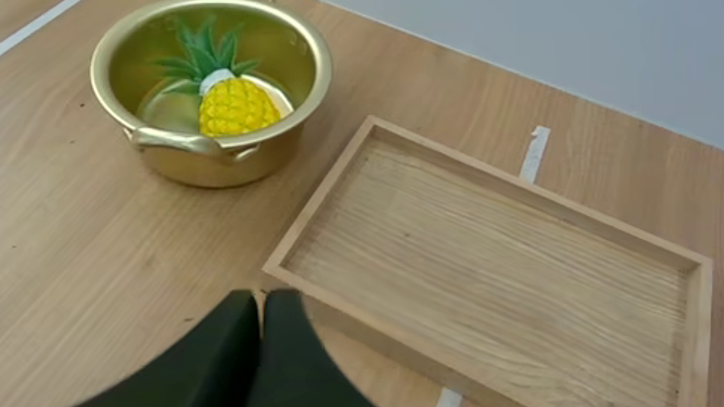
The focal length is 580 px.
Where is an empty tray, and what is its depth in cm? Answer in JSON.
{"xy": [489, 243], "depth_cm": 39.9}
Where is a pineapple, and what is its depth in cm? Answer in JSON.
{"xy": [239, 106], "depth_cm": 39.5}
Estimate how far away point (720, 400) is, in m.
0.35
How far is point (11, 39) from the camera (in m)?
0.50
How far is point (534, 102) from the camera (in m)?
0.51
